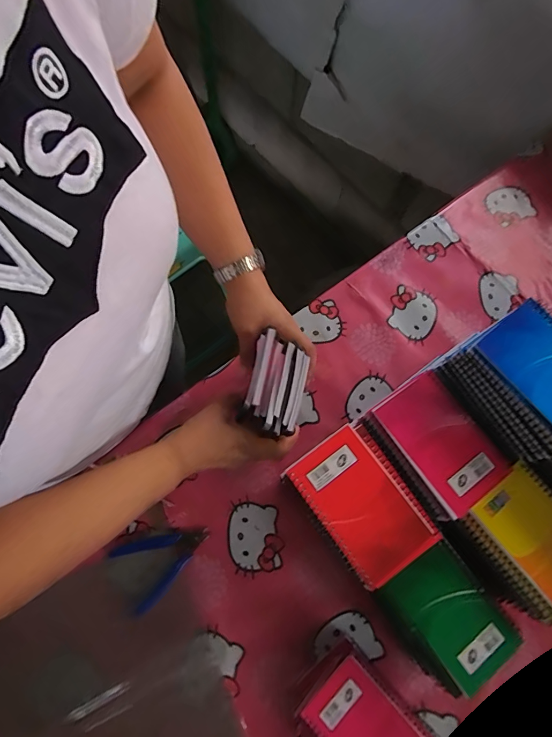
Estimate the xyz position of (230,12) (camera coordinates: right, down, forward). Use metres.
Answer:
(-0.121, -0.955, 1.068)

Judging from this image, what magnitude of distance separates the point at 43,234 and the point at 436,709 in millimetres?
624

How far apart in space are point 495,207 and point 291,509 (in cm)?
59.0

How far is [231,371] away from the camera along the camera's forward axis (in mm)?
582

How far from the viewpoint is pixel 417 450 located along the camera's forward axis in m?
0.410

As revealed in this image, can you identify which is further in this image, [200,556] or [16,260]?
[200,556]

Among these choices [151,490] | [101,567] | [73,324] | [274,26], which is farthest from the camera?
[274,26]

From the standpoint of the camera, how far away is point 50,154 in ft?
0.614

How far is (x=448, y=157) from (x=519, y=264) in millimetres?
368

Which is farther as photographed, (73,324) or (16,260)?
(73,324)

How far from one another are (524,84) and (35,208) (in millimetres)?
848

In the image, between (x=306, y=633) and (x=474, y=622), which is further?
(x=306, y=633)

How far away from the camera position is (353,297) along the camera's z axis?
24.04 inches

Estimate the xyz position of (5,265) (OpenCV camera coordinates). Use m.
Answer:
(-0.127, -0.048, 0.186)

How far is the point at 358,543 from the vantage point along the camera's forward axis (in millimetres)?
377

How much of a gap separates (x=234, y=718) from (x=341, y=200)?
1.208m

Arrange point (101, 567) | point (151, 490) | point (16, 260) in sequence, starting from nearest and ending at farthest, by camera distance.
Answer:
1. point (16, 260)
2. point (151, 490)
3. point (101, 567)

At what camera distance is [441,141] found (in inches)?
33.59

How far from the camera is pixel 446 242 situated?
64.4 centimetres

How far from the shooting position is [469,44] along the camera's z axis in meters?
0.722

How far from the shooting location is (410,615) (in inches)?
16.28

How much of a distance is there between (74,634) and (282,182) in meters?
1.386

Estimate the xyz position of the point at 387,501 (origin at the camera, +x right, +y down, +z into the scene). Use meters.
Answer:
(0.109, 0.131, 0.391)
